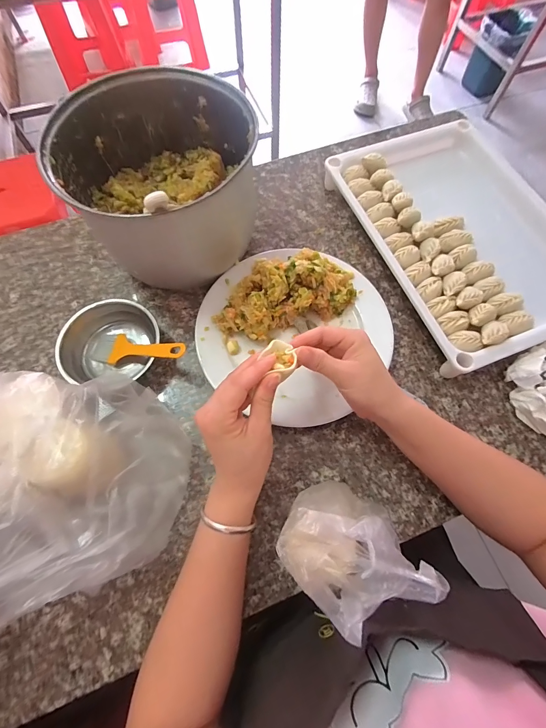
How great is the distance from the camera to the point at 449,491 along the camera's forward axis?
328 mm

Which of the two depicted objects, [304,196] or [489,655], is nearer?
[489,655]

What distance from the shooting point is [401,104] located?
5.496ft

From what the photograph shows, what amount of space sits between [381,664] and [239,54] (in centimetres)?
200.3

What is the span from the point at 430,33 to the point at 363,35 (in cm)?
30.9

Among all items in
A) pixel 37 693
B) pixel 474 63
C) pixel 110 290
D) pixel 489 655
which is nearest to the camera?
pixel 489 655

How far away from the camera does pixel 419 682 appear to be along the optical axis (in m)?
0.210

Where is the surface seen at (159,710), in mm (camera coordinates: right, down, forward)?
(-88, 267, 246)

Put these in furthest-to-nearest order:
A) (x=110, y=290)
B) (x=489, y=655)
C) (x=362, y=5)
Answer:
(x=362, y=5) → (x=110, y=290) → (x=489, y=655)

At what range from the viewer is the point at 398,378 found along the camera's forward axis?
41.5 cm

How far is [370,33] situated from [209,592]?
88.13 inches

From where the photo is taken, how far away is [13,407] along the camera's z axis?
0.315 metres

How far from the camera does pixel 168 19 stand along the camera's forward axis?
198.6 centimetres

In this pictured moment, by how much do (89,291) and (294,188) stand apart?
36.0cm

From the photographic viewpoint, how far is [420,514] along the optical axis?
0.358 m

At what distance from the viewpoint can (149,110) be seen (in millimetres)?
418

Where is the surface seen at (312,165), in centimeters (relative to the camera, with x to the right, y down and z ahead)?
(6.9, -34.1, 55.0)

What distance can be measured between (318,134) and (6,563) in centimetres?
213.6

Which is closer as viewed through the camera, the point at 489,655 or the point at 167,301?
the point at 489,655

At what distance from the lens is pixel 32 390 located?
32.8 centimetres

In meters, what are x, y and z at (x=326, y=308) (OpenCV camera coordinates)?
(0.071, -0.073, 0.420)

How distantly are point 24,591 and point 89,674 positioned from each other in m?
0.134

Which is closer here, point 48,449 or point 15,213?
point 48,449
